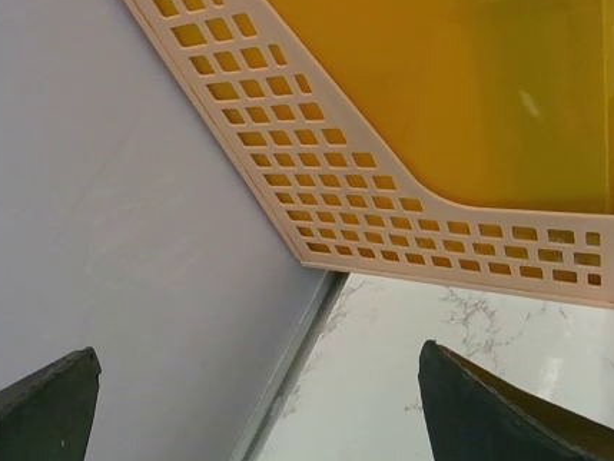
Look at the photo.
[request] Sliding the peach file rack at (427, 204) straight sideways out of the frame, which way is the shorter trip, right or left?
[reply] right
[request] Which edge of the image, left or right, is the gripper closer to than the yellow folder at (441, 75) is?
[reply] left
